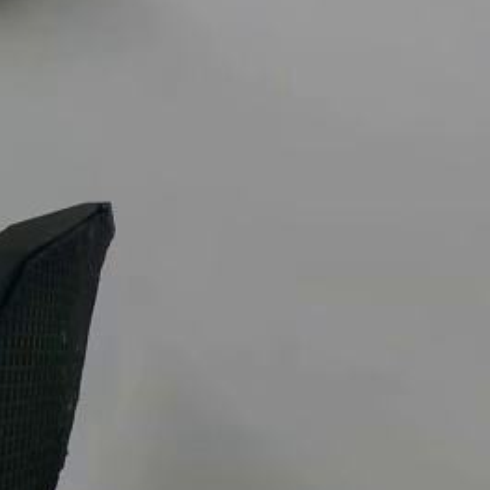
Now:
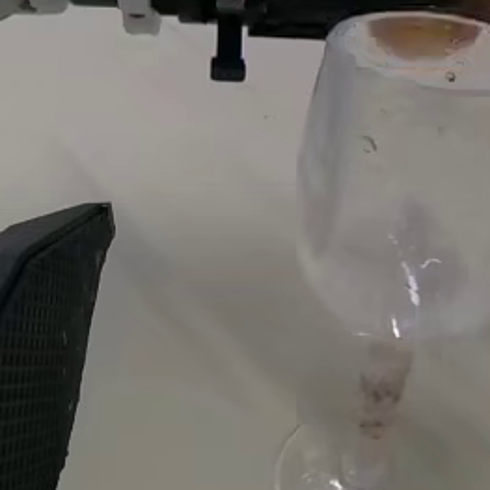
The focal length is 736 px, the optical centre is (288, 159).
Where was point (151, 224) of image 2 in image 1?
out of view
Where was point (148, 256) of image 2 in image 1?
out of view
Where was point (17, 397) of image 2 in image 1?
on the gripper
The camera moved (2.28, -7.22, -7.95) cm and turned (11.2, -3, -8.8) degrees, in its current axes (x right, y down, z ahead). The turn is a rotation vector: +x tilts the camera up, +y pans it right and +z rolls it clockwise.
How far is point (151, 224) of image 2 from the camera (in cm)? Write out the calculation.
Same point in image 1: out of view, so can't triangulate
Depth by eye: about 39.4 cm
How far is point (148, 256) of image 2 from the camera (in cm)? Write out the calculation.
Same point in image 1: out of view, so can't triangulate
Depth by eye: about 37.0 cm
